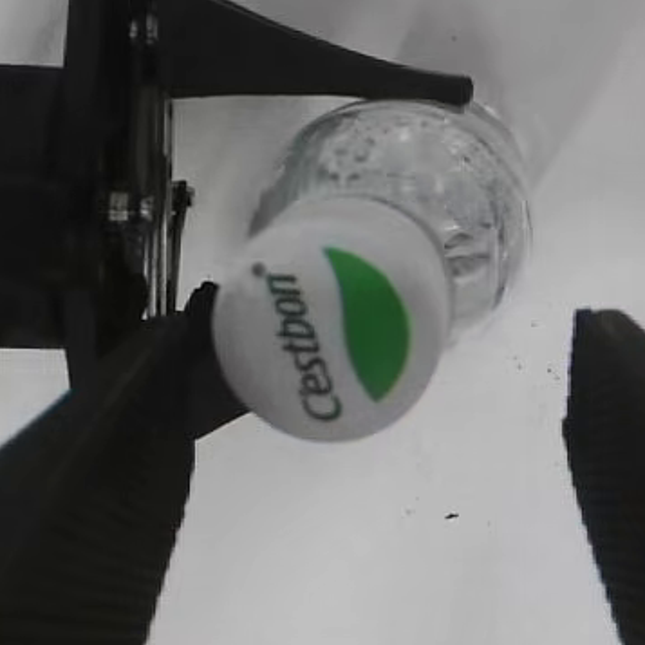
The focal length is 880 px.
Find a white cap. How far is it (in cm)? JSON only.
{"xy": [333, 309], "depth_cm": 11.3}
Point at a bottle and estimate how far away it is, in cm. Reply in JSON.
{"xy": [389, 243], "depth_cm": 11.6}
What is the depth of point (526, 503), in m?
0.299
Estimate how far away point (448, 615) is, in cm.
30.9
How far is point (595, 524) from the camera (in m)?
0.110
